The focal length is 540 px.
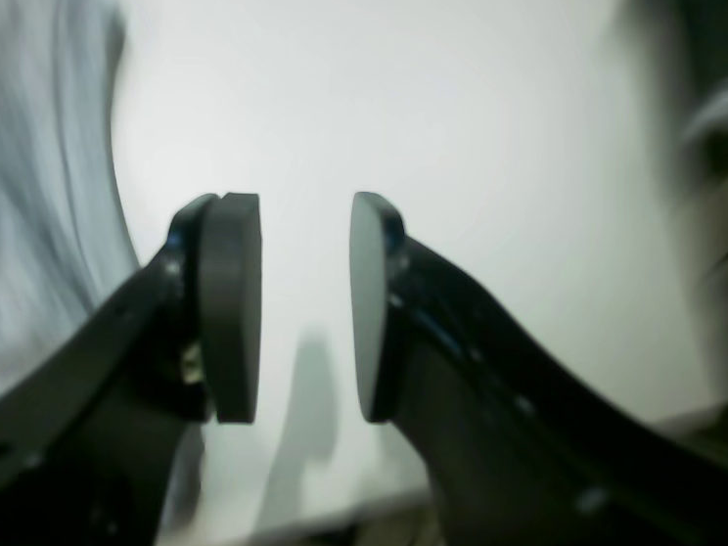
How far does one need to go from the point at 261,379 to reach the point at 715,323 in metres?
0.207

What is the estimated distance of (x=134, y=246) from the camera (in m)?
0.208

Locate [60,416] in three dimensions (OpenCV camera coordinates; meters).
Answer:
(-0.034, 0.016, 0.059)

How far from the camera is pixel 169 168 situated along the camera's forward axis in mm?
212

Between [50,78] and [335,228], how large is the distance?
0.427ft

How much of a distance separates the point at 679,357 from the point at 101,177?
262 millimetres

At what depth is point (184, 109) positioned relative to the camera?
8.48 inches

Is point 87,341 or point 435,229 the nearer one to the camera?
point 87,341

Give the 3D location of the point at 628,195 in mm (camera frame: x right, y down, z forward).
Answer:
(121, -36, 253)

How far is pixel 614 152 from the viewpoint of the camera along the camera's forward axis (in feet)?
0.833

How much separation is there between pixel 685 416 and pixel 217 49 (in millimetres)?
259

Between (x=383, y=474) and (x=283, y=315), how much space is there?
0.075 meters

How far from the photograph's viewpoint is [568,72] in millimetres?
253

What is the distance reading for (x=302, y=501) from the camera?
0.690ft

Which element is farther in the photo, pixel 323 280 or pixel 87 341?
pixel 323 280

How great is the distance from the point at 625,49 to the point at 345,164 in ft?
0.489

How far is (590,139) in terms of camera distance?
252 millimetres

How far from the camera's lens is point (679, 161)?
26.0 cm

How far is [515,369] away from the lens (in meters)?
0.067

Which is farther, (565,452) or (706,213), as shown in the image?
(706,213)

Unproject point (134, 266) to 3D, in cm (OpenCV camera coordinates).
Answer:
(-9.1, -0.3, 20.8)
